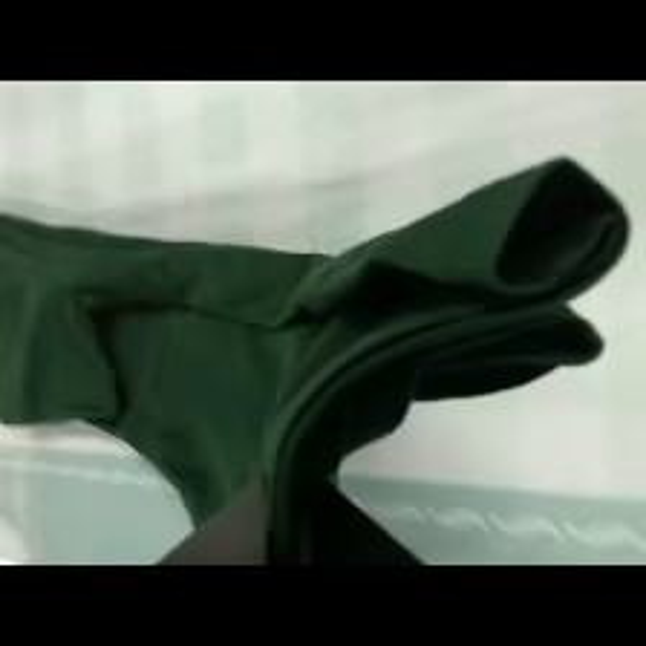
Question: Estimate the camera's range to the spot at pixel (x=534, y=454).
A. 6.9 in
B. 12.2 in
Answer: B

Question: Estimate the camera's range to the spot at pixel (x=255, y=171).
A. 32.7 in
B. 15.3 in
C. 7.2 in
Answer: B

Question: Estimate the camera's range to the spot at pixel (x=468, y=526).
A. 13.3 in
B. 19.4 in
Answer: A

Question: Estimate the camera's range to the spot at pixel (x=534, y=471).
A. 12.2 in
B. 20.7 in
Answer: A

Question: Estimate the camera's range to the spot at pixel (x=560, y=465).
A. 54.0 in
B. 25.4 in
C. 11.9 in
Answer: C

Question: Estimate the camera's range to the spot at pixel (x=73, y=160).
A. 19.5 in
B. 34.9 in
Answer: A

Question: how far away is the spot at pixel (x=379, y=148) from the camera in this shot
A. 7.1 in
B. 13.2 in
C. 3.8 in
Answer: B

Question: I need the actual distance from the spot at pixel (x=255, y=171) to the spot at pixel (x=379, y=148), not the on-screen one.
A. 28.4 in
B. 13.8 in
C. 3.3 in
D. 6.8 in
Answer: C

